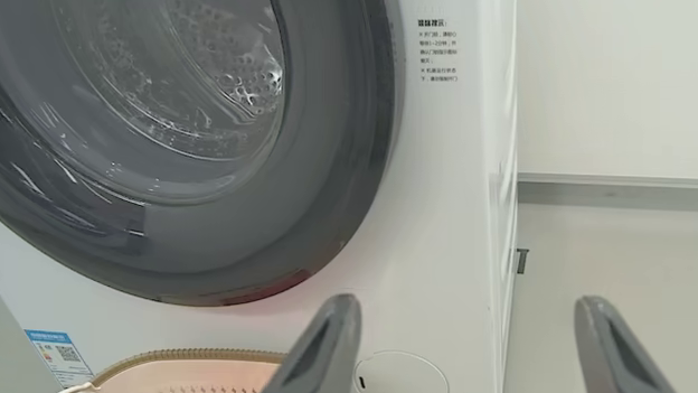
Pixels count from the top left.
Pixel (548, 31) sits 94 centimeters from the camera.
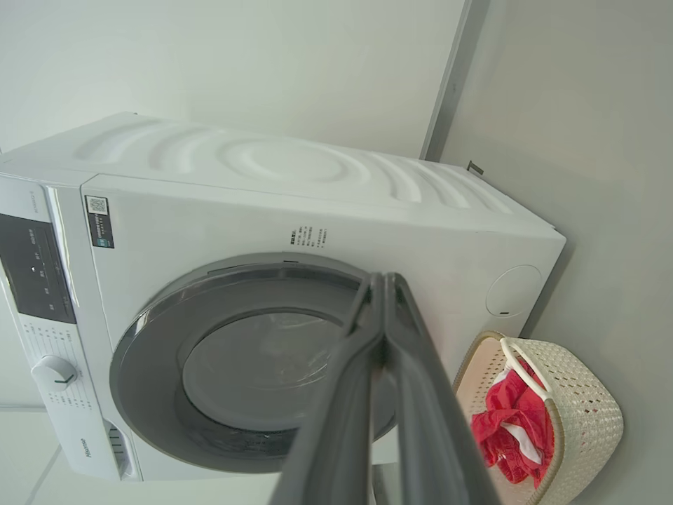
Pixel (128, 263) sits 42 centimeters from the camera.
